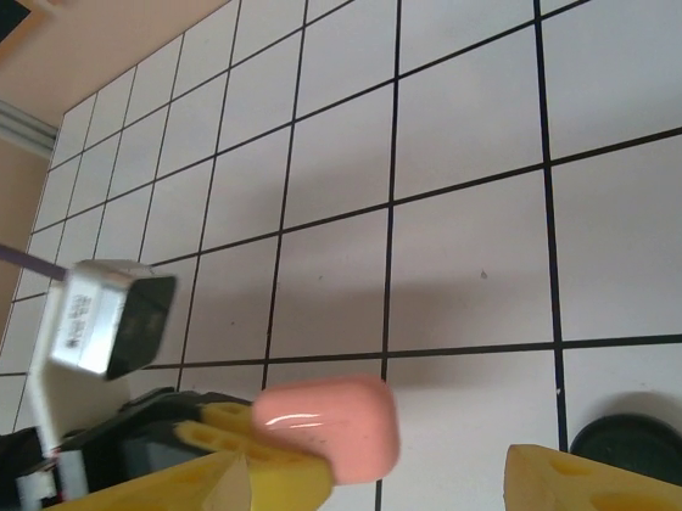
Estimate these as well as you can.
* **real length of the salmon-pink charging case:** 52 mm.
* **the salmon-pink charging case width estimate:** 33 mm.
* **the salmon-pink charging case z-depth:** 183 mm.
